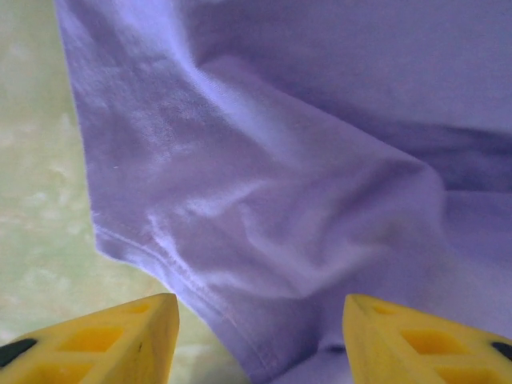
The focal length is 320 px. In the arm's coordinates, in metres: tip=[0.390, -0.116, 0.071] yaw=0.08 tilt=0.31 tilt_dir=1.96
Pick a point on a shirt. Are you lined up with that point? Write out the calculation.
Shirt: pixel (304, 161)
Going straight down, the gripper lands at: (271, 232)
Gap right in the image ≈ 0.014 m
Gap up in the image ≈ 0.034 m
Image right, in the arm's axes = (cos(yaw), sin(yaw)) = (cos(0.08), sin(0.08)) = (0.997, 0.080)
Image up, in the arm's axes = (-sin(yaw), cos(yaw)) = (-0.080, 0.997)
Move = gap right × image right + gap up × image up = 0.014 × (0.997, 0.080) + 0.034 × (-0.080, 0.997) = (0.011, 0.035) m
Target = tip + move = (0.390, -0.116) + (0.011, 0.035) = (0.401, -0.081) m
Length of the move = √(0.011² + 0.035²) = 0.037 m
Lined up (within 0.02 m)? 0.037 ≥ 0.02, so no
